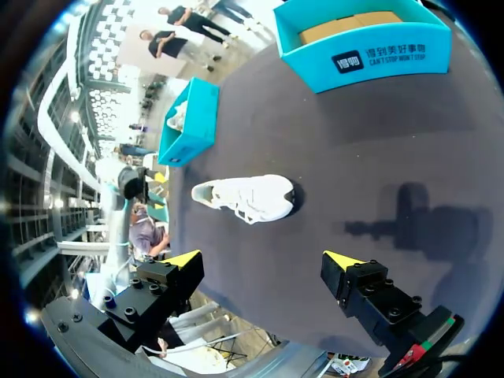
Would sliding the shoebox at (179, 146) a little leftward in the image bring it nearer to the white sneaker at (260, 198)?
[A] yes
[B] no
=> [B] no
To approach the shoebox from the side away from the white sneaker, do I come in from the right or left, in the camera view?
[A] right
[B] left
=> [B] left
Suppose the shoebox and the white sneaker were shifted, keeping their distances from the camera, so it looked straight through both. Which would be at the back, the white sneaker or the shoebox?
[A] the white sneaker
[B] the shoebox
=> [B] the shoebox
